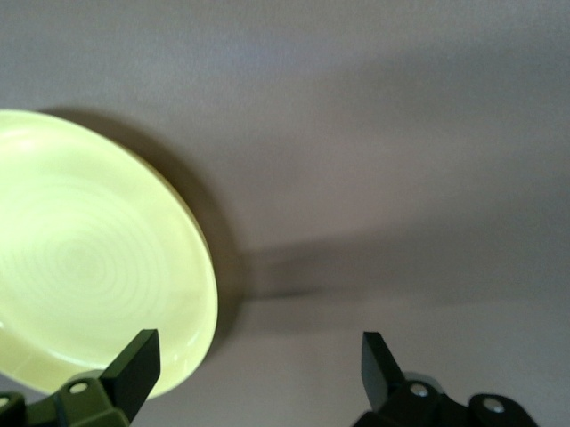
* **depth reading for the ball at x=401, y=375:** ball not found
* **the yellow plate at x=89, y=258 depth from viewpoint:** 19.9 centimetres
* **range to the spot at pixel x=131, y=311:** 21.0 centimetres
